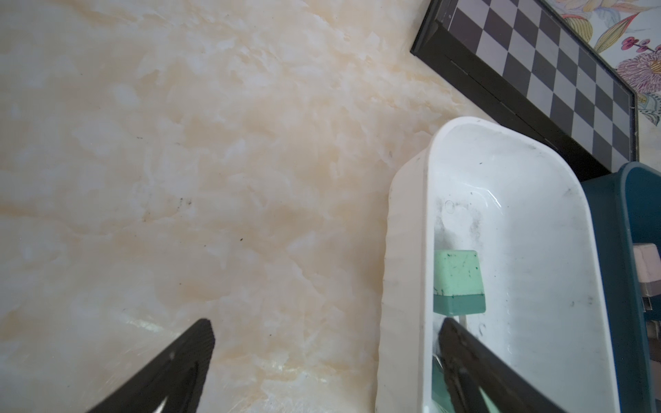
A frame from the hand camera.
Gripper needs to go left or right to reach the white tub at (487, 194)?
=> right
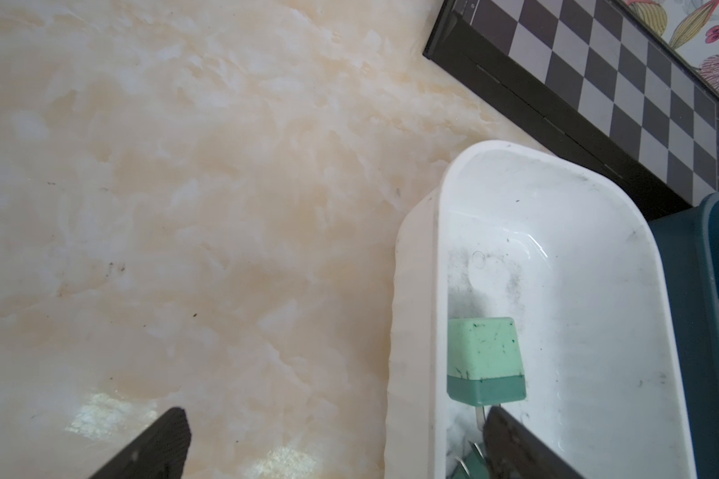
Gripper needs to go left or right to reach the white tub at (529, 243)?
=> right
